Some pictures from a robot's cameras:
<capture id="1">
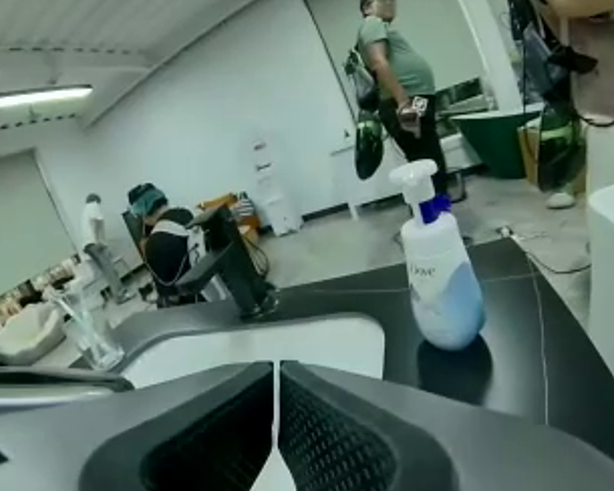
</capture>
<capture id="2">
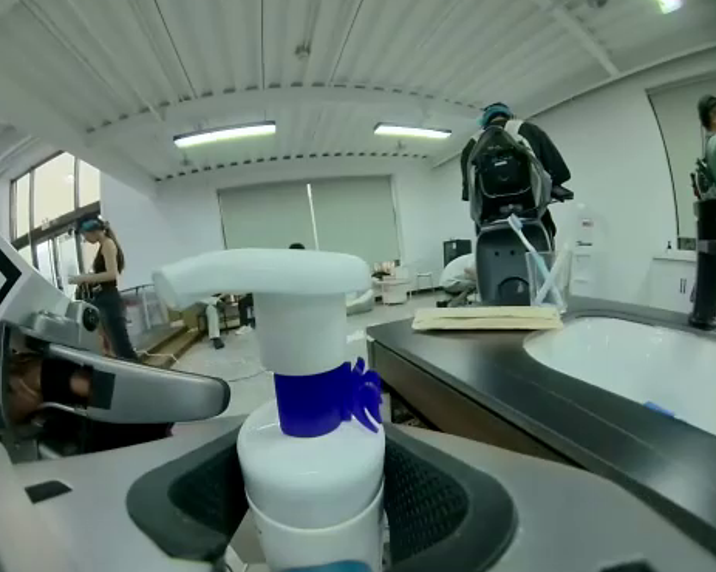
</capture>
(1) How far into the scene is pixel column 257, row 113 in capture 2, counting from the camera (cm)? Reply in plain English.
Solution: Looks like 236 cm.
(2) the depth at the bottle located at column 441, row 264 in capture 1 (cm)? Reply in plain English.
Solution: It's 24 cm away.
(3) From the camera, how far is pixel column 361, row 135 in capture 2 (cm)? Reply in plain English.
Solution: Looks like 356 cm.
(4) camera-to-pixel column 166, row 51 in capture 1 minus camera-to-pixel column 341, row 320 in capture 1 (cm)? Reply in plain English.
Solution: That's about 275 cm.
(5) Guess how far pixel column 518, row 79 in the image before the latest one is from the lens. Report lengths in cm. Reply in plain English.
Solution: About 265 cm.
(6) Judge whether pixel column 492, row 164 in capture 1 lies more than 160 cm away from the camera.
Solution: yep
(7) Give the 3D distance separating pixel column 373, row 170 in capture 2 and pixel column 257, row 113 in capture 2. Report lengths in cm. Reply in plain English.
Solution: Just about 263 cm.
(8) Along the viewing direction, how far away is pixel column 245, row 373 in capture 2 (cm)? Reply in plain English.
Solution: The camera is 198 cm from pixel column 245, row 373 in capture 2.
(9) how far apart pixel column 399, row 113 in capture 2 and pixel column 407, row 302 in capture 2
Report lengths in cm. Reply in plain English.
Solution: Just about 301 cm.
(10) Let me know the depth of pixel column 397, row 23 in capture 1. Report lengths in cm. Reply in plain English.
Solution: 274 cm.
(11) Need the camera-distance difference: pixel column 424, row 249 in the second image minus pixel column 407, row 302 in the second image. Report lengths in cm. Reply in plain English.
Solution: 74 cm farther.
